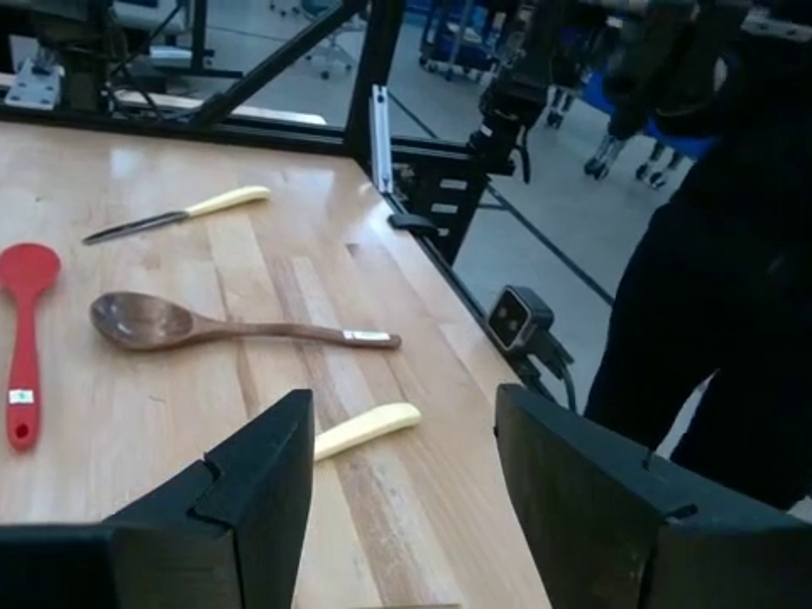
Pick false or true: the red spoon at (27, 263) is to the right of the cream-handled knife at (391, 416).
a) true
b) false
b) false
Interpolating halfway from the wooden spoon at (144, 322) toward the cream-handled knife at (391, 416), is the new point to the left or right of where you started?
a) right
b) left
a) right
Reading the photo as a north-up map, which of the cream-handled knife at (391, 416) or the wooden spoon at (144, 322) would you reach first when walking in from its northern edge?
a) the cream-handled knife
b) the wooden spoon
b) the wooden spoon
